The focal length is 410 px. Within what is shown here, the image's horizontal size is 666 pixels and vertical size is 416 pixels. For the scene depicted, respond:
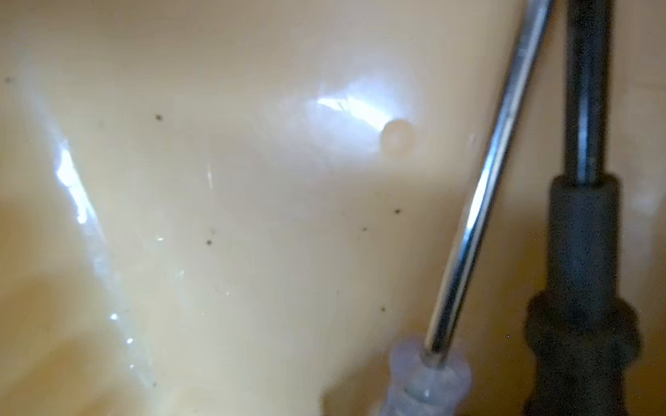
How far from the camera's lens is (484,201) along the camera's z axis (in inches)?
2.94

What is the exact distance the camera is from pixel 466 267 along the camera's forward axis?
0.082 m

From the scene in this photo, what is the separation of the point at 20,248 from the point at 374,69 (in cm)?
8.5

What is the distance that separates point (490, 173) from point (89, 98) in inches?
3.26

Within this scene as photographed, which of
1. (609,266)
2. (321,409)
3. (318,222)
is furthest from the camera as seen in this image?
(321,409)

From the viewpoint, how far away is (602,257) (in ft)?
0.198

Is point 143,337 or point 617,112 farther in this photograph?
point 143,337

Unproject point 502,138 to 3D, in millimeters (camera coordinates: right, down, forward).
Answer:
(30, -11, 70)

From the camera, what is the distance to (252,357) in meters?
0.107

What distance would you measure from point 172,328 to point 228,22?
0.241 feet

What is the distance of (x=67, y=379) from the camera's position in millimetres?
113

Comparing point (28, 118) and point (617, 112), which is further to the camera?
point (28, 118)

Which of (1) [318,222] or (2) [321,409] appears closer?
(1) [318,222]

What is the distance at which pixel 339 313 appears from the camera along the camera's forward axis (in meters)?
0.096

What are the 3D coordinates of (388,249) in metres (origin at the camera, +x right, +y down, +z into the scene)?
(0.012, 0.008, 0.087)

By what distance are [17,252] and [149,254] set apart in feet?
0.083

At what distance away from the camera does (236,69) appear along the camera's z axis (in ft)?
0.259

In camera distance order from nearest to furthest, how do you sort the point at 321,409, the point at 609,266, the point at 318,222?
the point at 609,266 < the point at 318,222 < the point at 321,409

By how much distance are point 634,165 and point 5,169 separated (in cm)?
12.3

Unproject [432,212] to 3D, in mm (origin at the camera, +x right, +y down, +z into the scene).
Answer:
(21, 1, 81)

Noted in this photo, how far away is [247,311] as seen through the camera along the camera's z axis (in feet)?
0.329

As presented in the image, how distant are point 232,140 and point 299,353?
2.03 inches

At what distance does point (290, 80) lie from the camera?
0.077m
